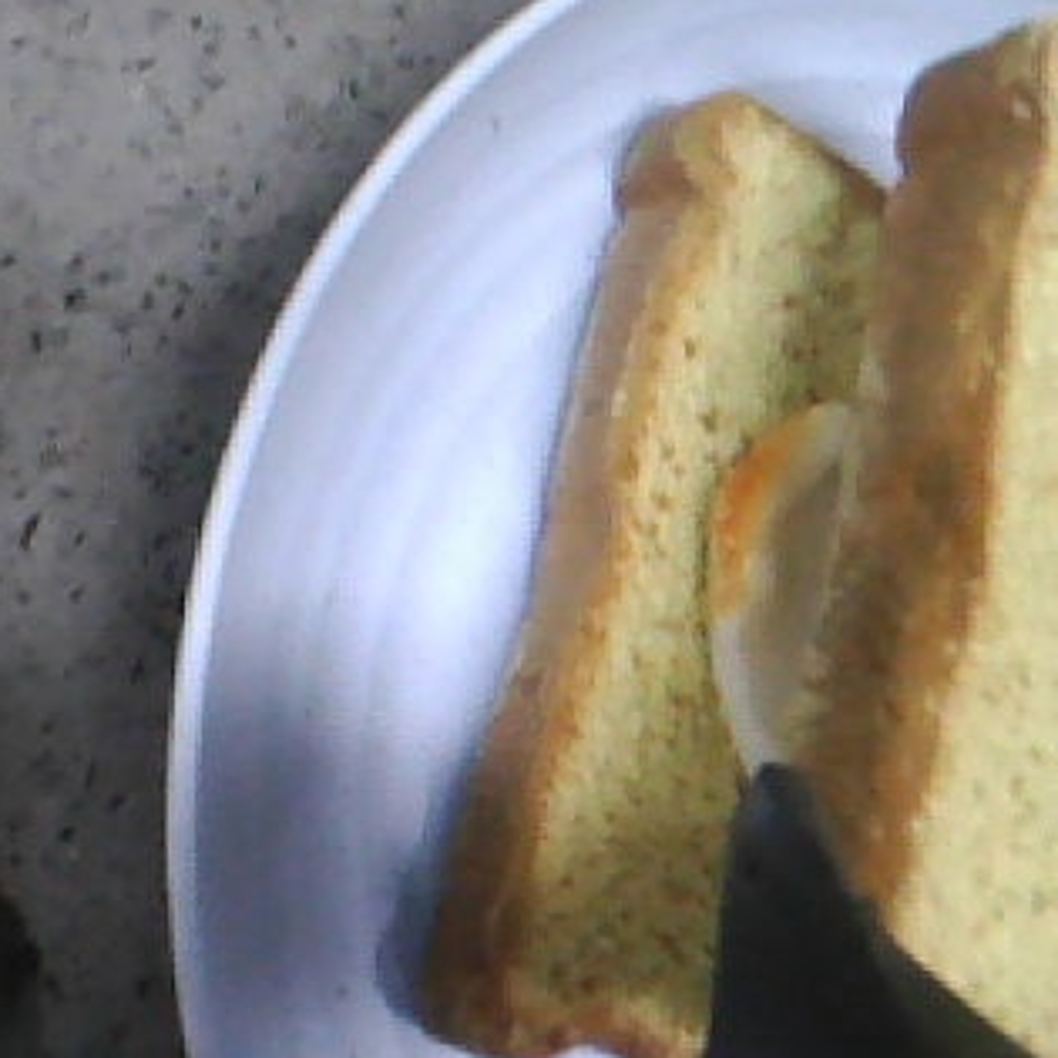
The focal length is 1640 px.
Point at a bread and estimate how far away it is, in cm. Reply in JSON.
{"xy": [589, 838], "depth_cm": 18.5}
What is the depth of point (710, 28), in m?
0.199
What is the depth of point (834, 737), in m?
0.159
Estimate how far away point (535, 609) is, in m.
0.198
